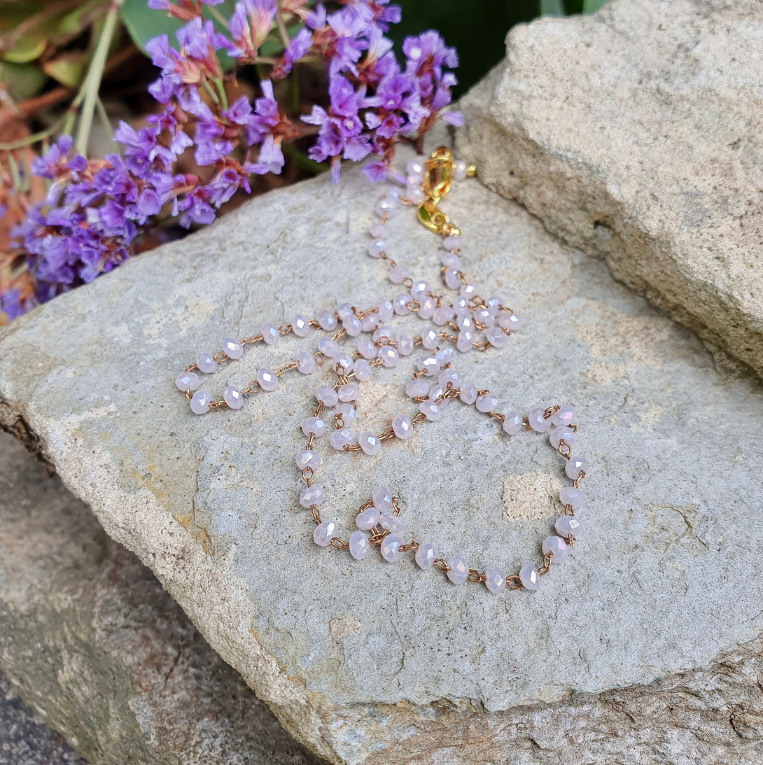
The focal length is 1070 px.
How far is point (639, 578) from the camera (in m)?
0.18
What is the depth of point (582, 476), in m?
0.19
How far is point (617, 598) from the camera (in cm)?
17.8
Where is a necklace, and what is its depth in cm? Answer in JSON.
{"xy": [420, 385], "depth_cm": 19.8}
